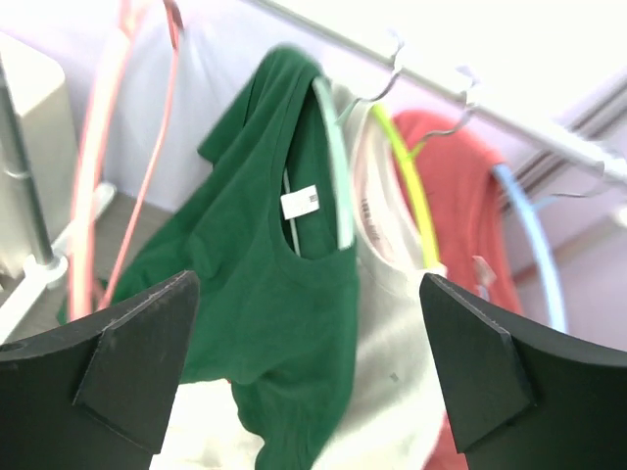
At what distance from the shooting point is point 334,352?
1.020ft

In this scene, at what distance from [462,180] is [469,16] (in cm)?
18.8

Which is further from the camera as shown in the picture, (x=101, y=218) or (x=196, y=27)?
(x=101, y=218)

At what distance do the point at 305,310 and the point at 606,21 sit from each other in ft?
1.41

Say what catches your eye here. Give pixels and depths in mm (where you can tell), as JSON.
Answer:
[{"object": "lime-green hanger", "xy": [411, 186]}, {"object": "rail", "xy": [529, 137], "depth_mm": 280}, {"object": "t-shirt", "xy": [255, 294]}]

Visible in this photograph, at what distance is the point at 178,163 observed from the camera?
64.7cm

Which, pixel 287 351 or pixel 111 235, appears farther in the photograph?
pixel 111 235

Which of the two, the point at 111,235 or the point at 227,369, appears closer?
the point at 227,369

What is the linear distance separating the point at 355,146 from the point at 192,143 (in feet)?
1.10

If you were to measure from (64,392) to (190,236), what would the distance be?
19.50 inches

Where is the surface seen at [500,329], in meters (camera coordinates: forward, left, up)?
(0.088, -0.043, -0.022)

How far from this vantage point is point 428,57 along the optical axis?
0.24 metres

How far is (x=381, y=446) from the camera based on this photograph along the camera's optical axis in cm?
31.8

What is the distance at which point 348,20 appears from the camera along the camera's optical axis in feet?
0.73

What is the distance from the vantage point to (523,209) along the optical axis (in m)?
0.34

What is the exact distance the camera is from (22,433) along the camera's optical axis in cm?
6.4

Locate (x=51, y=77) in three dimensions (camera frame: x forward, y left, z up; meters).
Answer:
(0.470, 0.327, 0.194)

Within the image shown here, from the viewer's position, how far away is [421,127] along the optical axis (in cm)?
44.0
